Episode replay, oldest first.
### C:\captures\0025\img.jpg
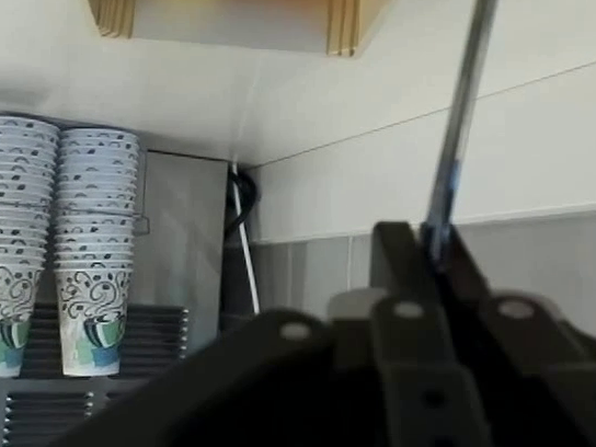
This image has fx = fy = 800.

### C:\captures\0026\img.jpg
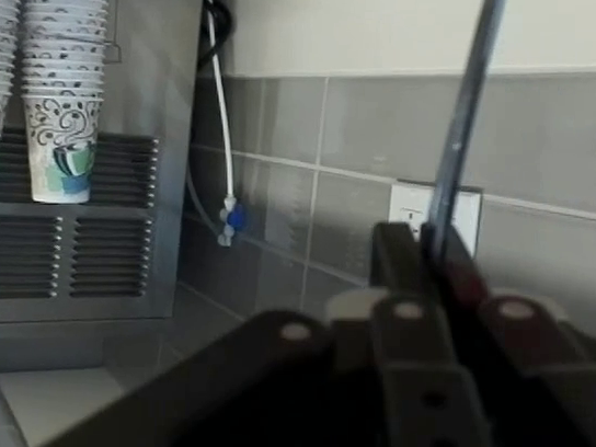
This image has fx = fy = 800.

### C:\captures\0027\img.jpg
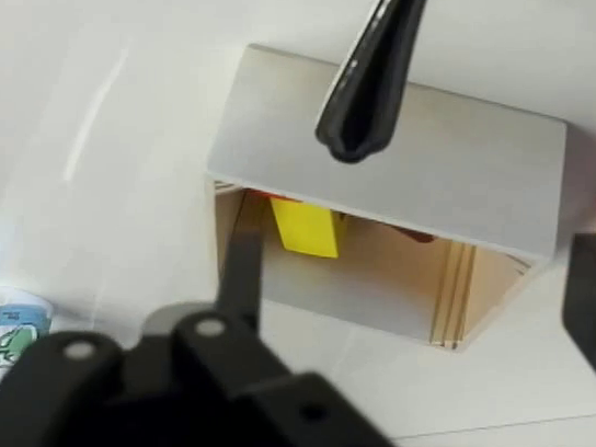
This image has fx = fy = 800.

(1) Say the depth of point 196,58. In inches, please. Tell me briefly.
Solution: The distance between the lens and point 196,58 is 13.7 inches.
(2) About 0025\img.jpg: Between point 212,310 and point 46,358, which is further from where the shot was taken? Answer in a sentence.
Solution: In terms of distance to the camera, between point 46,358 and point 212,310 the larger belongs to point 212,310.
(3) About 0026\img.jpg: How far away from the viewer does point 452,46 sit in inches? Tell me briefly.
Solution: From the lens, point 452,46 is about 27.9 inches away.
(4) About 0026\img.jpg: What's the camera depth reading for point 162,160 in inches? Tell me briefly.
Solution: The camera's distance to point 162,160 comes out to 42.4 inches.
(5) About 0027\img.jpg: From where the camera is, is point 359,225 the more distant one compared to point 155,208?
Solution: nope
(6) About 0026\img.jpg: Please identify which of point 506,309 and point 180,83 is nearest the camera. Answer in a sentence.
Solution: Between point 506,309 and point 180,83, the lens is nearest to point 506,309.
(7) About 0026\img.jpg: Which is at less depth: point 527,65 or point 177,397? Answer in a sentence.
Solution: Of the two, point 527,65 and point 177,397, the one nearest the camera is point 177,397.
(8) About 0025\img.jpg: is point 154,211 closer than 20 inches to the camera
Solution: nope
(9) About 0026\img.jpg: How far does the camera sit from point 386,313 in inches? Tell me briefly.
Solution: The distance between the lens and point 386,313 is 5.1 inches.
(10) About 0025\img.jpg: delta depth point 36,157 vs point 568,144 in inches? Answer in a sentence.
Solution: How much farther point 36,157 is than point 568,144 from the camera: 9.4 inches.
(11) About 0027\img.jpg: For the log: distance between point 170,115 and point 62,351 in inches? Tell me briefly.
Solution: From point 170,115 to point 62,351 it is 11.7 inches.
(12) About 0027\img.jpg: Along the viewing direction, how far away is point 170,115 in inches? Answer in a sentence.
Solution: Seen from the camera, point 170,115 lies at a depth of 15.7 inches.
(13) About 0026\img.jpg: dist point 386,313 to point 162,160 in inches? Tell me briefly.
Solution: Point 386,313 and point 162,160 sit about 38.3 inches from each other.
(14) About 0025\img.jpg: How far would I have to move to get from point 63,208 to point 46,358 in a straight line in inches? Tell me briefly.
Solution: From point 63,208 to point 46,358 it is 7.3 inches.
